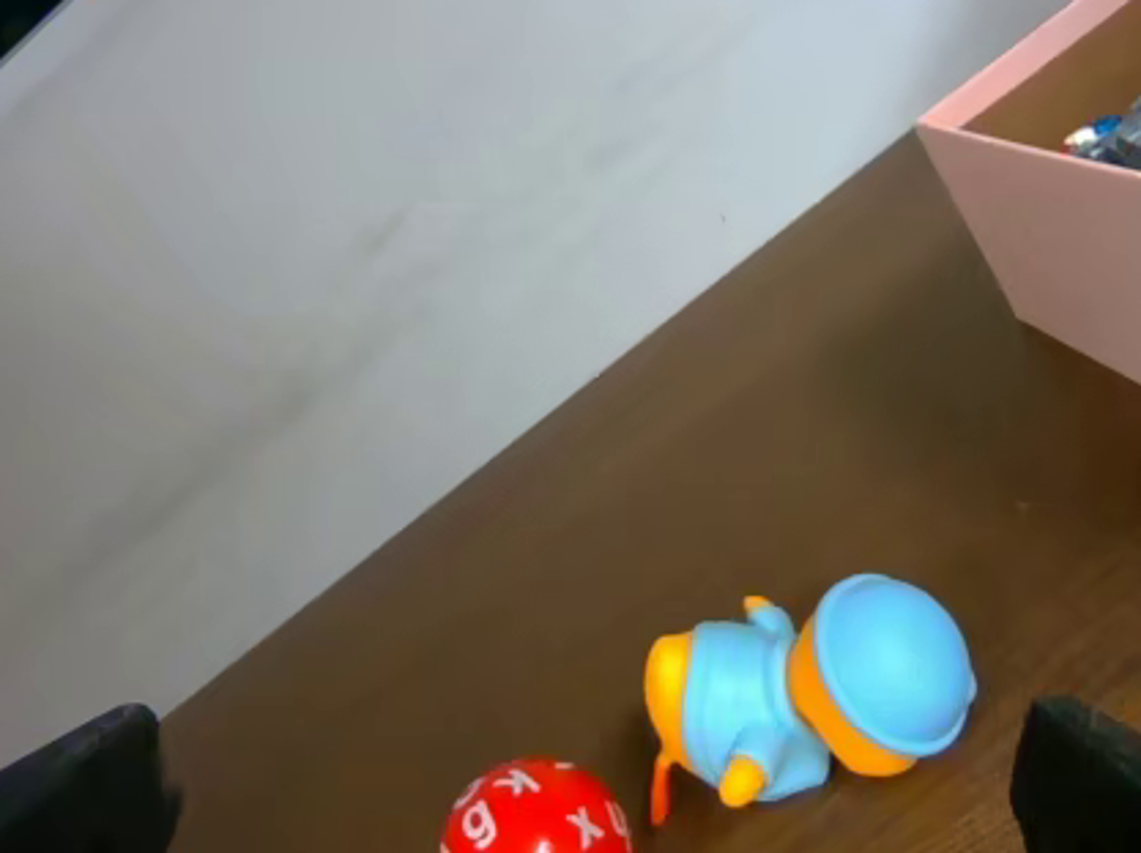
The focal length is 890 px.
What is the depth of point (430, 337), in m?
0.609
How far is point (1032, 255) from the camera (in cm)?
32.2
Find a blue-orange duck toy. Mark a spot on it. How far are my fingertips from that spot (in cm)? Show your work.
Where the fingertips would meet: at (592, 748), depth: about 9.5 cm
Blue-orange duck toy: at (772, 695), depth: about 27.5 cm
Ahead = object depth - fingertip depth = 27.5 - 9.5 = 18.0 cm
Right of the fingertips: about 5.4 cm
Down from the fingertips: about 4.8 cm
Total distance = sqrt(ahead^2 + right^2 + down^2) = sqrt(18.0^2 + 5.4^2 + 4.8^2) = 19.4 cm
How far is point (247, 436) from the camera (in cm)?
61.5
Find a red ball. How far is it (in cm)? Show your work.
Position in the image: (534, 840)
Edge pixels: (441, 842), (630, 842)
Span in pixels = 630 - 441 = 189 px
Actual span: about 5.9 cm
Distance = focal length * actual span / span in pixels = 890 * 5.9 / 189 = 27.8 cm
